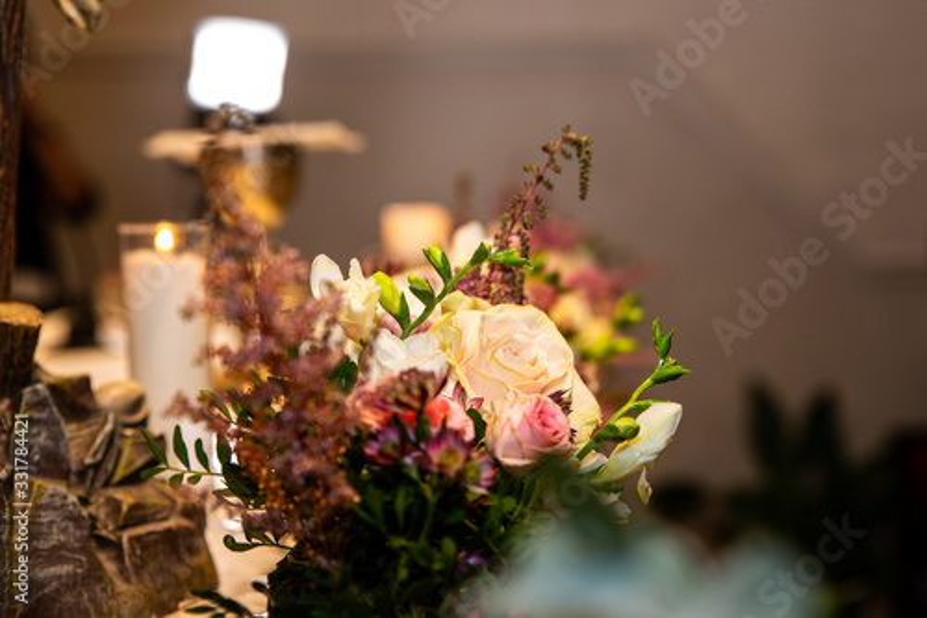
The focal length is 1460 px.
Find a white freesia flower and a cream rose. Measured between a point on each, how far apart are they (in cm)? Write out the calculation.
White freesia flower: at (642, 442), depth ≈ 69.6 cm
Cream rose: at (516, 359), depth ≈ 70.0 cm
Difference across the image ≈ 7.2 cm
Depth difference = 70.0 − 69.6 = 0.4 cm
Distance = √(difference across the image² + depth difference²) = √(7.2² + 0.4²) = 7.2 cm
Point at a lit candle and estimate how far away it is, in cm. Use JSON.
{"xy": [162, 318], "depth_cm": 107.6}
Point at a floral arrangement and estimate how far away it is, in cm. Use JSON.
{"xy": [403, 416], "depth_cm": 65.8}
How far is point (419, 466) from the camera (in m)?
0.646
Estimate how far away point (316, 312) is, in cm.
65.4
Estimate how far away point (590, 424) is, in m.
0.714
